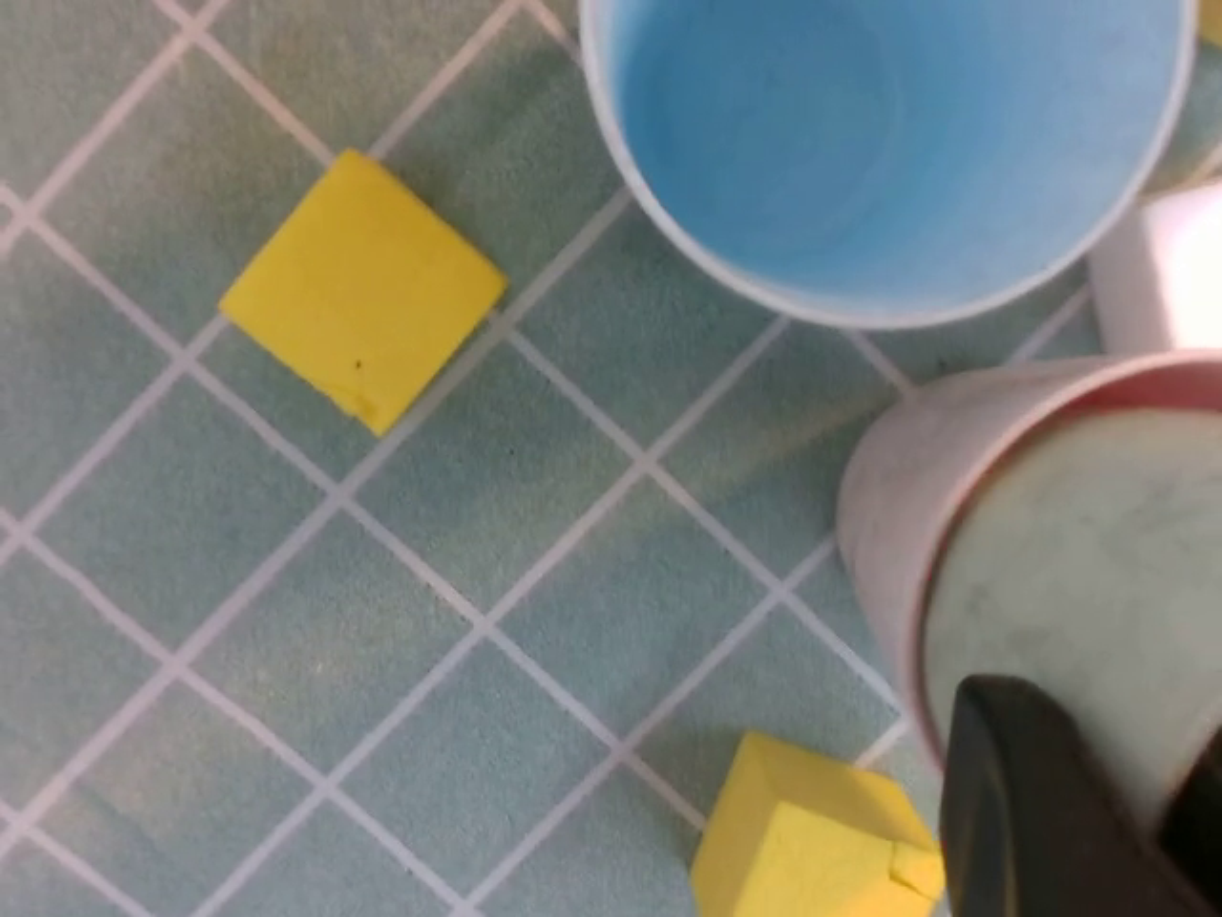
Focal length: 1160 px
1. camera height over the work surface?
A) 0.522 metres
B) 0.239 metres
B
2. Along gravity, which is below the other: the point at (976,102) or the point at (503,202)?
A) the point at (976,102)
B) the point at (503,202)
B
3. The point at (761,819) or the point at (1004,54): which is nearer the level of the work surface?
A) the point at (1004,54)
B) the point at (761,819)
B
